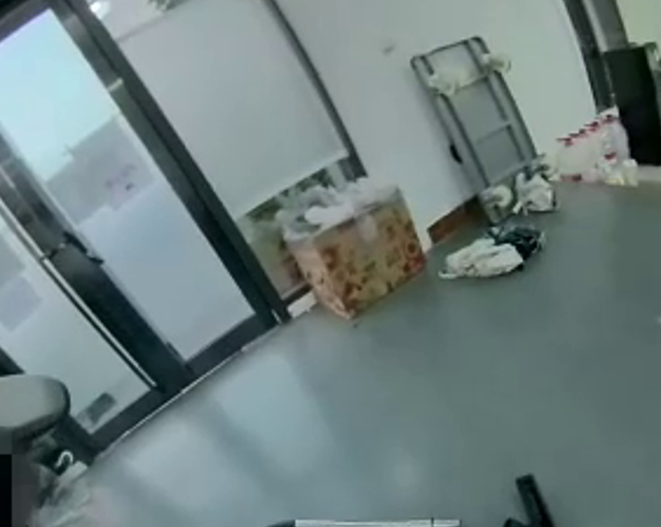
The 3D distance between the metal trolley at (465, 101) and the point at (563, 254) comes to 1.1 m.
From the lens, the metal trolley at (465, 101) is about 2.2 m away.
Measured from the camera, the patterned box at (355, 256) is 1.9 m away.
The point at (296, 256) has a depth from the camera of 2.1 m.
